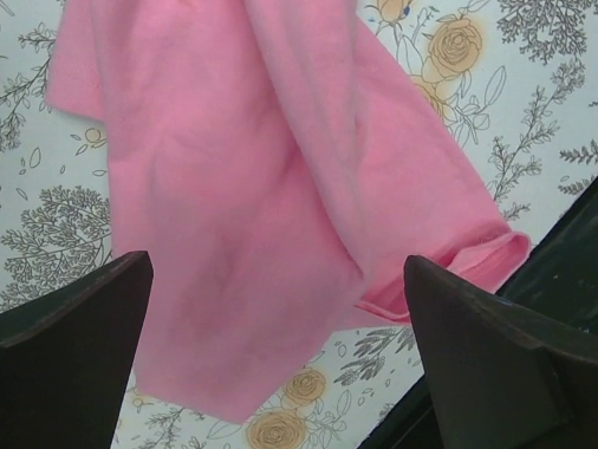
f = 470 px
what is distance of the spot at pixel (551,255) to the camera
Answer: about 284 mm
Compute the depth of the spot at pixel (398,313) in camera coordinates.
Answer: about 257 mm
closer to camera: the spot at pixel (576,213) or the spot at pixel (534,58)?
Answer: the spot at pixel (534,58)
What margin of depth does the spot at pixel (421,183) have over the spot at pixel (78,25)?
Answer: about 52 mm
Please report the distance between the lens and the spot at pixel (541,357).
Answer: about 74 mm
